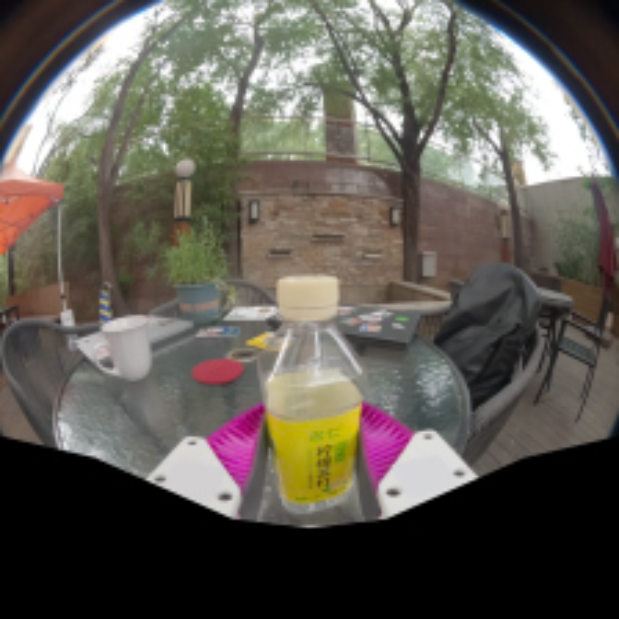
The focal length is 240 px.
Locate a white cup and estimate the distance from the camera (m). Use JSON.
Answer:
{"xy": [125, 346], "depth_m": 0.279}

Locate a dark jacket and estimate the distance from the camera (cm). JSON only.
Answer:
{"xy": [493, 327], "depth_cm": 46.3}

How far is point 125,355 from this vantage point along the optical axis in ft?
0.917

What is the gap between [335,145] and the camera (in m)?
3.276

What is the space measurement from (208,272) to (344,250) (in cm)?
319.5

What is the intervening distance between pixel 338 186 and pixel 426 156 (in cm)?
207.5

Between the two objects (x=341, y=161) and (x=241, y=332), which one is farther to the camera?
(x=341, y=161)

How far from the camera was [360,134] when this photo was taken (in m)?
3.296

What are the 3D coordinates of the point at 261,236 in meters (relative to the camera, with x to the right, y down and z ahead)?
(-0.713, -1.027, 3.299)

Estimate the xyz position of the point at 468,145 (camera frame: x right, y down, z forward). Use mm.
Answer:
(3488, -3614, 3449)

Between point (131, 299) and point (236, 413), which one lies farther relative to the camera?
point (131, 299)

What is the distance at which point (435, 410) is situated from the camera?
250 millimetres

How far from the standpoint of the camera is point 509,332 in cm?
40.6

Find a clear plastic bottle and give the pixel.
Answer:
[313, 402]

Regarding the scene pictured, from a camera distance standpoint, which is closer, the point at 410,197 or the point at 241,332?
the point at 241,332

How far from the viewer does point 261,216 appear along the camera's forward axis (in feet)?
10.621

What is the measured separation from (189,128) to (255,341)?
3.315 meters

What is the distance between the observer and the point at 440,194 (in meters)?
3.844

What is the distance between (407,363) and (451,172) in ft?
17.039

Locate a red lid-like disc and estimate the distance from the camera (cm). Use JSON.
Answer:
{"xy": [216, 368], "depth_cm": 36.9}

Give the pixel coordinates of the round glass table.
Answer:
(111, 415)

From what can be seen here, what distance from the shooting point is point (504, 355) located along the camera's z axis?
0.408 meters
